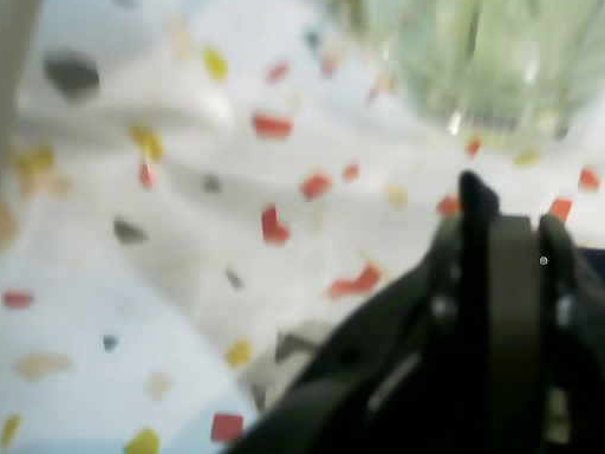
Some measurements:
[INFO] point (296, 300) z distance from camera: 22.1 centimetres.
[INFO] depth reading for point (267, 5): 24.4 centimetres.
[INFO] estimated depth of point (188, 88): 23.9 centimetres.
